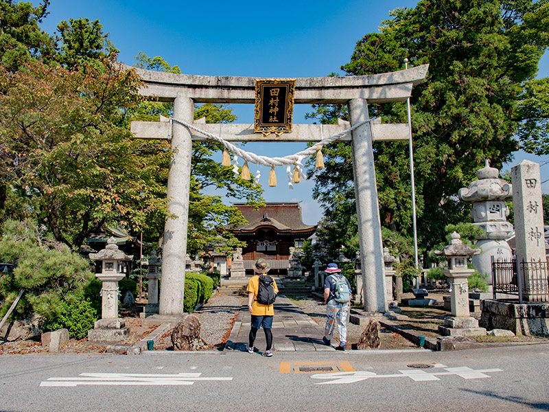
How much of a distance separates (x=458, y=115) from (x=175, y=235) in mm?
14052

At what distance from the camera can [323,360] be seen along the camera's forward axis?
19.6 ft

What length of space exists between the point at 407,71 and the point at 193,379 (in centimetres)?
894

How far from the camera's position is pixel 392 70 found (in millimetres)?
18172

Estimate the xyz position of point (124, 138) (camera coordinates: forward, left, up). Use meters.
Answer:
(8.91, 3.44, 1.55)

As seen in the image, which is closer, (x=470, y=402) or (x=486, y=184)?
(x=470, y=402)

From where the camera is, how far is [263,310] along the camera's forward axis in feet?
20.0

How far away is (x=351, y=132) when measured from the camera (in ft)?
34.3

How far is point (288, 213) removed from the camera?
38.6 m

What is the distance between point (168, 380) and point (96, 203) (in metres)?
5.11

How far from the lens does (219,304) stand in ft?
51.5

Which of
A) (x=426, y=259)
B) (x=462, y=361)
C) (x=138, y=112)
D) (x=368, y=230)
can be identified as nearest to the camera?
(x=462, y=361)

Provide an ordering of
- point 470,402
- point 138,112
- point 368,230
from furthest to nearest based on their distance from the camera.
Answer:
point 138,112 > point 368,230 > point 470,402

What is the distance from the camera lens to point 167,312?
9.53 meters

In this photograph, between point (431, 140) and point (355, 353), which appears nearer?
point (355, 353)

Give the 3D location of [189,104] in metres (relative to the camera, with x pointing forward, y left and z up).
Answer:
(10.22, 2.25, 2.66)

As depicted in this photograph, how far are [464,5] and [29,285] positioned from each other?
20.8 meters

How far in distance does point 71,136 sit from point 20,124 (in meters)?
0.96

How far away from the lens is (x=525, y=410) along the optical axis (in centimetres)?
359

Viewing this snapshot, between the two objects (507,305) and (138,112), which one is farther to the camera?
(138,112)

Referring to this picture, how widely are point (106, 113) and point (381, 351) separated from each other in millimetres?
7912

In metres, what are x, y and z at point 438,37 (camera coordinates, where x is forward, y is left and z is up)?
(18.97, -8.03, 8.23)

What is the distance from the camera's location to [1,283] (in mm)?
7414
